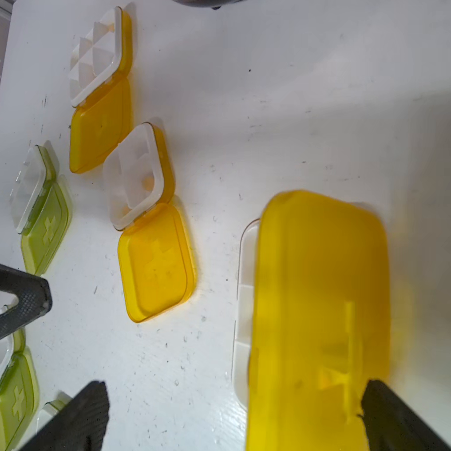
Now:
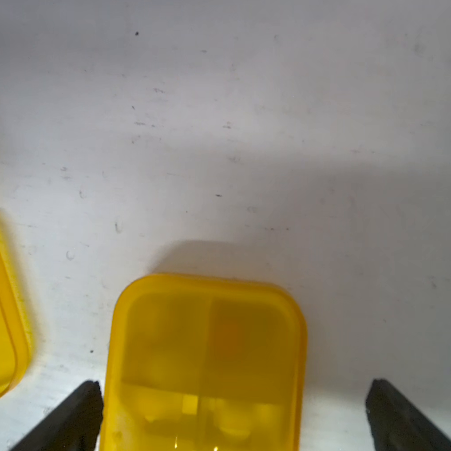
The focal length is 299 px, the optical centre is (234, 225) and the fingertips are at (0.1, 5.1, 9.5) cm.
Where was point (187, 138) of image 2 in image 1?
[281, 126]
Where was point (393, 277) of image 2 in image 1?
out of view
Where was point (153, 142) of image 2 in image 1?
[261, 136]
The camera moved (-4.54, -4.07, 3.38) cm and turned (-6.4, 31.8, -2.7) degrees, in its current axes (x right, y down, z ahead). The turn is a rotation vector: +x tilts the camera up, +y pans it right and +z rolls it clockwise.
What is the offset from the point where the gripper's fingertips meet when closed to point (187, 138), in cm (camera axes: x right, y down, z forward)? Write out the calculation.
In image 1: (281, 126)
Lens distortion: small
With the camera's turn undone = (281, 126) rotated by (6.4, -31.8, 2.7) degrees = (112, 77)
Disparity in x = 112 - 187 = -75 px
Pixels from centre = 112 - 234 = -122 px
Depth = (focal length * move right - pixels from centre * move ahead) / disparity = (299 * (-4.54) - (-122) * 3.38) / (-75) = (-1357.46 - (-412.36)) / (-75) = -945.1 / (-75) = 12.6 cm
Right of the camera ≈ -2.0 cm
Down from the camera ≈ -3.4 cm
Offset = (right, down, depth) - fingertips = (-2.0, -3.4, 12.6) - (0.1, 5.1, 9.5) = (-2.1, -8.5, 3.1) cm
Between the fingers? no
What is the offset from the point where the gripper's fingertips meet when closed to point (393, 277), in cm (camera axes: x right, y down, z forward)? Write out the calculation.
In image 1: out of view, so can't triangulate
Depth by eye ≈ 11.9 cm
Right of the camera ≈ 6.3 cm
Down from the camera ≈ 1.9 cm
Offset = (right, down, depth) - fingertips = (6.3, 1.9, 11.9) - (0.1, 5.1, 9.5) = (6.2, -3.2, 2.4) cm
Between the fingers? no
